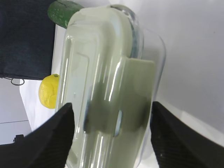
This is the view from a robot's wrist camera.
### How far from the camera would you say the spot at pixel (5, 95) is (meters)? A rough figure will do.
That's 1.28 m.

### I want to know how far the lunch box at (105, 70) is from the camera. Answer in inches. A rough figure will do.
Maybe 4 in.

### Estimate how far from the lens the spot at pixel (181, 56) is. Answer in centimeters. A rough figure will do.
The camera is 14 cm from the spot at pixel (181, 56).

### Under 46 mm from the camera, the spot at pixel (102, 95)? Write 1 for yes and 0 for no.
0

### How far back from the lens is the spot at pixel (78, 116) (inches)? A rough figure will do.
About 5 in.

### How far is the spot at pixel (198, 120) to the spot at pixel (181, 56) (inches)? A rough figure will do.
Somewhere around 2 in.

